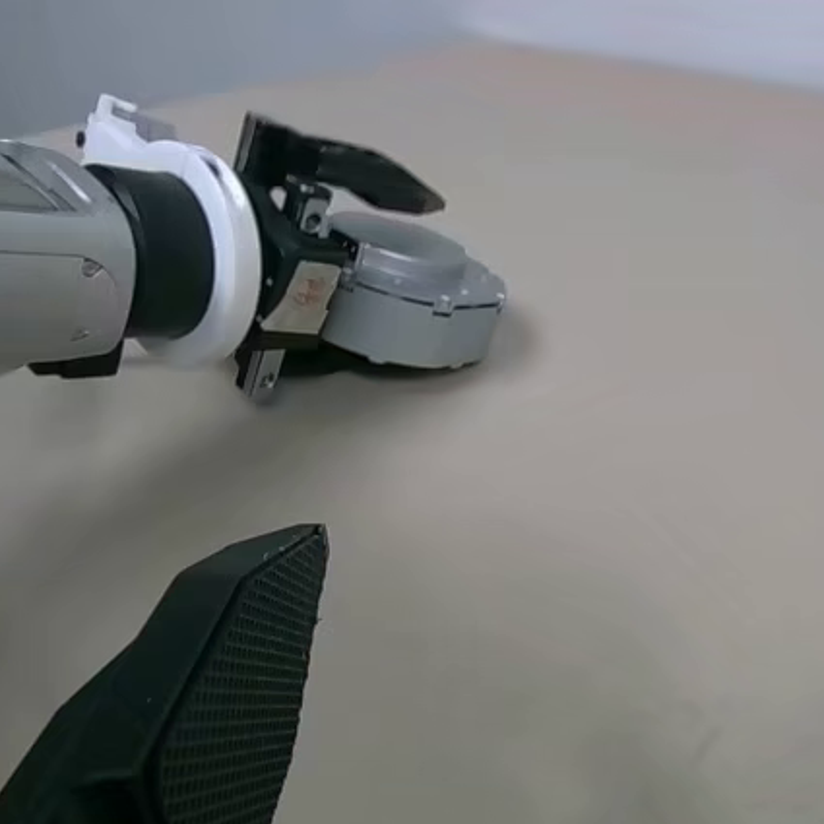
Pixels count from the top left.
Input: Set the gripper width for the item near (412, 297): how wide is it? A rough figure will do.
Output: About 6 centimetres
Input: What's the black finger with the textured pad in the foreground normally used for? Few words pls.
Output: gripping objects
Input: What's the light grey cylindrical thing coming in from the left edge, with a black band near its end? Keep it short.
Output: part of a robot arm
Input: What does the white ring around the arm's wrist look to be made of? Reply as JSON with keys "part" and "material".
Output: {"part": "white ring", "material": "plastic"}
